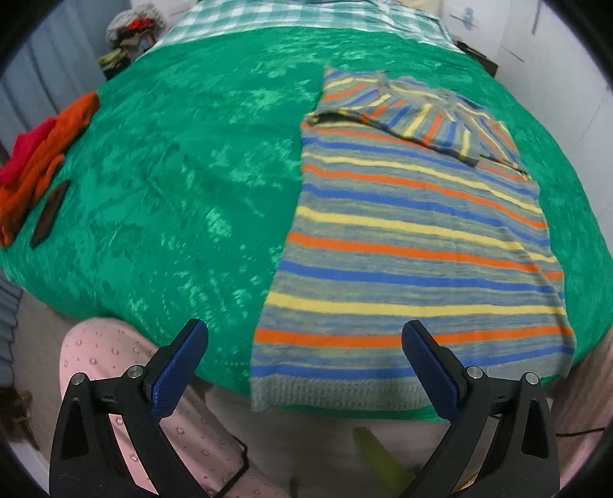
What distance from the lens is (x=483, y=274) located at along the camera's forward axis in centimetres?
18.4

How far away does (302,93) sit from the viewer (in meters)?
0.326

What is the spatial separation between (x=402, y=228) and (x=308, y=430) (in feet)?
2.049

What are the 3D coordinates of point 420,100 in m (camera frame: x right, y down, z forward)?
(0.211, -0.278, 0.323)

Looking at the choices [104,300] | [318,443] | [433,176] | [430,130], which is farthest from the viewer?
[318,443]

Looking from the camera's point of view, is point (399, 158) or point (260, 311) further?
point (399, 158)

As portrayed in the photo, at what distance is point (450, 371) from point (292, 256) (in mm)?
147

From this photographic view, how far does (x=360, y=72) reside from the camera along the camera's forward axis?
0.364 meters

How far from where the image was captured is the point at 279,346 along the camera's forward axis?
162 mm

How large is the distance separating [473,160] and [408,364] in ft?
0.927

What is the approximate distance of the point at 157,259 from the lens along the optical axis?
0.191m

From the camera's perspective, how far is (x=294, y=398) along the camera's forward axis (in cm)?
15.0

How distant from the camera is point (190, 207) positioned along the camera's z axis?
0.226m

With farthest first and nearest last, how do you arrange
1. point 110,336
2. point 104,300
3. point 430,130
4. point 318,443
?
point 318,443, point 430,130, point 104,300, point 110,336

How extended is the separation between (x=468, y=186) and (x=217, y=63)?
648 millimetres

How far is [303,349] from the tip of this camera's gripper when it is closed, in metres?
0.047

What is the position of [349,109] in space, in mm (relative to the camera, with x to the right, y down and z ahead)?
(64, -203, 283)

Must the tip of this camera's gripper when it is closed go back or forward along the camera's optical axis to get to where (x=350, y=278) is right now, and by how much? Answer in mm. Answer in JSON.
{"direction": "forward", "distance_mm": 55}

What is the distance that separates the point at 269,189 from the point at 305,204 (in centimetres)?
4.5

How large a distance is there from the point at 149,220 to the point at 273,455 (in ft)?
2.274

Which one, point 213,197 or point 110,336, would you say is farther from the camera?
point 213,197

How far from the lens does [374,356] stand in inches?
6.28

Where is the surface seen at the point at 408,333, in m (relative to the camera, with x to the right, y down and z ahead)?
(0.054, 0.041, 0.108)

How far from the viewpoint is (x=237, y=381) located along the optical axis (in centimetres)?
16.0

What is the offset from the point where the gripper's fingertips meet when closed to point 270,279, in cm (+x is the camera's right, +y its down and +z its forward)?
(-2.6, -1.5, 5.9)

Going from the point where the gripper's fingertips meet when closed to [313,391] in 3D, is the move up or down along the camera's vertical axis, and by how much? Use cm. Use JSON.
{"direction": "down", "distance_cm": 6.5}

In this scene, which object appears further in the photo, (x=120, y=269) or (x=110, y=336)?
(x=120, y=269)
